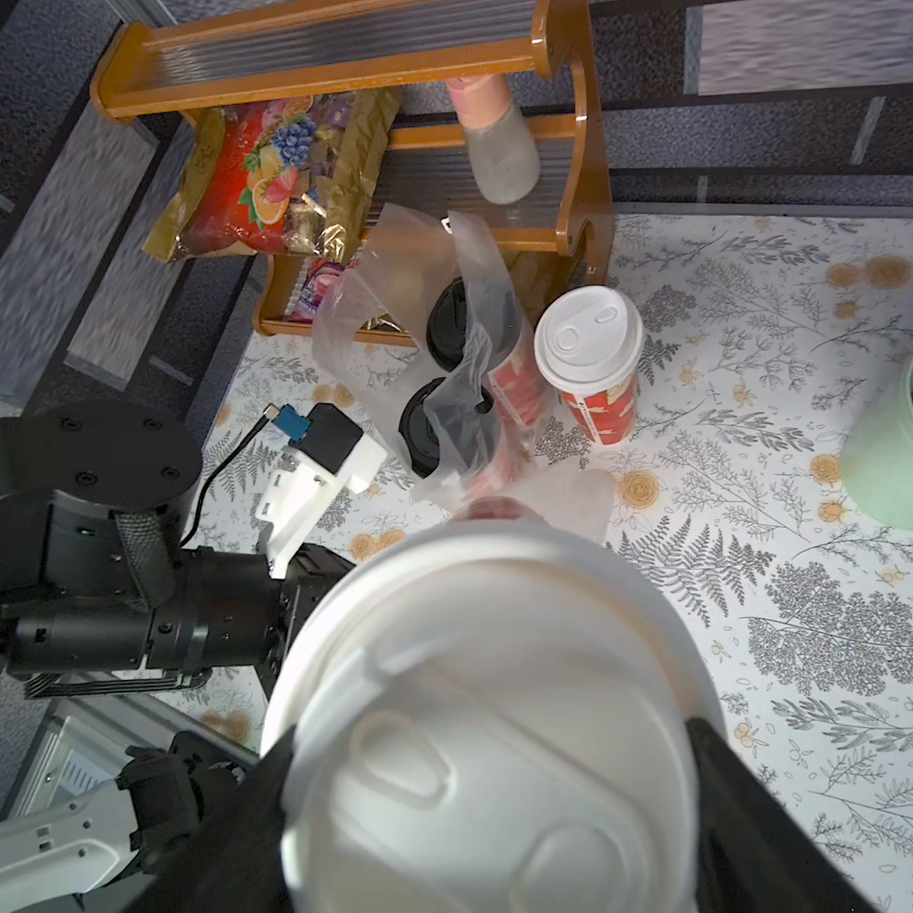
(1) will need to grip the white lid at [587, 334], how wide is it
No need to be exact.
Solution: 3 inches
